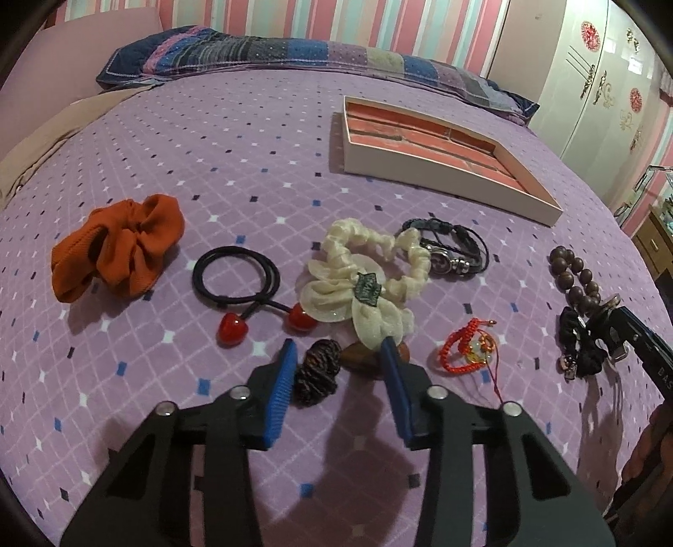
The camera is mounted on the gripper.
1. Which is the more distant of pixel column 170, row 371 and pixel column 383, row 82?
Pixel column 383, row 82.
2. closer one? pixel column 269, row 484 / pixel column 379, row 88
Pixel column 269, row 484.
3. So how much further back is pixel column 513, row 292 than pixel column 195, row 342, then?
About 6 cm.
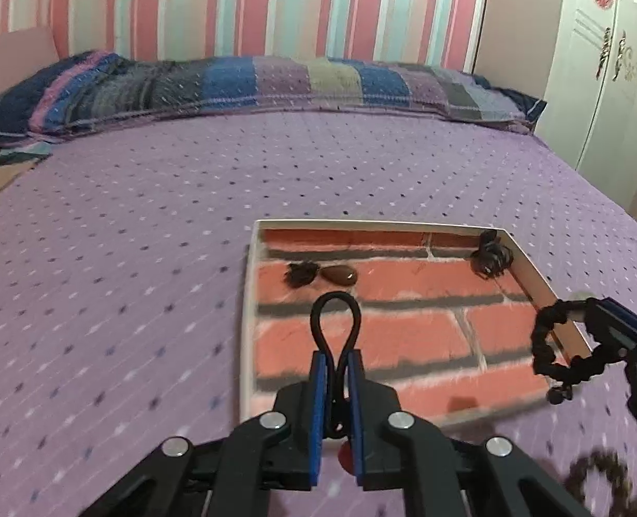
4. Which is the more distant of pixel column 127, row 360 and pixel column 605, row 293?
Pixel column 605, row 293.
5. closer one? pixel column 247, row 123 / pixel column 142, row 244
Pixel column 142, row 244.
6. So how much further back is pixel column 85, row 321 than pixel column 367, row 470, then?
About 21 cm.
